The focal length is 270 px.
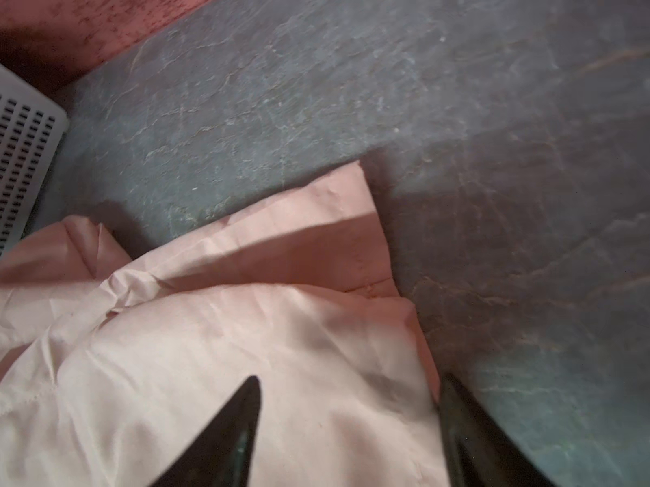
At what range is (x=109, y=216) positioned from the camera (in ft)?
1.127

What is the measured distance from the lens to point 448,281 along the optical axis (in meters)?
0.147

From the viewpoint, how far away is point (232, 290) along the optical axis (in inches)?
5.23

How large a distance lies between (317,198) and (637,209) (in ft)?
0.503

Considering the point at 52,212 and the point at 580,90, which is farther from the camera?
the point at 52,212

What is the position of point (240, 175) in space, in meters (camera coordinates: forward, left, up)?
(0.244, 0.073, 0.056)

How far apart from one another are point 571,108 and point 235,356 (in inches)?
8.02

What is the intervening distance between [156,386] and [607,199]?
23.9cm

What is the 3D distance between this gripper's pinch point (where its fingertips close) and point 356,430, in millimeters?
36

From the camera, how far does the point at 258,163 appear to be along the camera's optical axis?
9.27 inches

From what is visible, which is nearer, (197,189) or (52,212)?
(197,189)

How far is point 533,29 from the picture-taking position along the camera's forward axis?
0.144 m

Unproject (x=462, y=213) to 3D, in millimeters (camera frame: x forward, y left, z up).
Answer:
(149, -78, 16)

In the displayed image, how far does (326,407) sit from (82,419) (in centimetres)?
14.4

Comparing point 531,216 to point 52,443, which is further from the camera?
point 52,443

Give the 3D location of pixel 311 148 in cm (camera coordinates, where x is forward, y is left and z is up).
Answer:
(21.0, 1.0, 6.8)

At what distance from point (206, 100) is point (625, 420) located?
14.53 inches

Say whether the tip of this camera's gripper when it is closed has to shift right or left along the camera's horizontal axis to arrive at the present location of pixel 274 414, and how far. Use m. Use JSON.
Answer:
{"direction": "left", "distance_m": 0.029}

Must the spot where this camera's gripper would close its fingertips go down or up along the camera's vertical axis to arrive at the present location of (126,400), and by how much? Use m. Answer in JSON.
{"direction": "down", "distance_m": 0.031}

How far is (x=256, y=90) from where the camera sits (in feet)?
0.828

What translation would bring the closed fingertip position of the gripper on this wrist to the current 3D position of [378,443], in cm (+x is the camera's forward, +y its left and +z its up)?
(2.1, -1.7, -3.1)

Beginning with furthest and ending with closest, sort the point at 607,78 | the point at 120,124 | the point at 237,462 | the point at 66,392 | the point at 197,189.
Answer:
the point at 120,124 > the point at 197,189 > the point at 66,392 > the point at 607,78 > the point at 237,462

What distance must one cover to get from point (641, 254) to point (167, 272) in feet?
0.831

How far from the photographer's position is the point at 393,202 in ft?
0.559

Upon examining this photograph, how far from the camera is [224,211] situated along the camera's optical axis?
0.247m

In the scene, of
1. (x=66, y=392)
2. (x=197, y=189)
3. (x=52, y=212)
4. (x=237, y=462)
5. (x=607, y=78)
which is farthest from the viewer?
(x=52, y=212)

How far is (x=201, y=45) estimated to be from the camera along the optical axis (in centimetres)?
31.1
